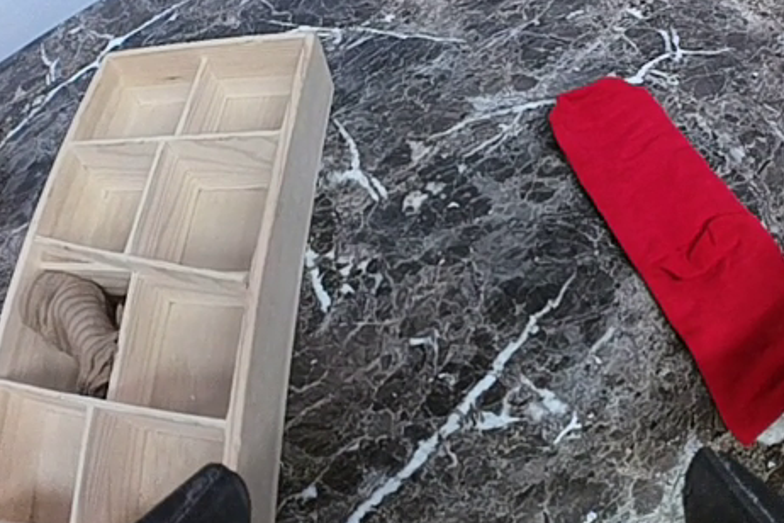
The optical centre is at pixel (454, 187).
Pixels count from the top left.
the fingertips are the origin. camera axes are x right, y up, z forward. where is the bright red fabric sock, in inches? (6.1, -1.2, 6.6)
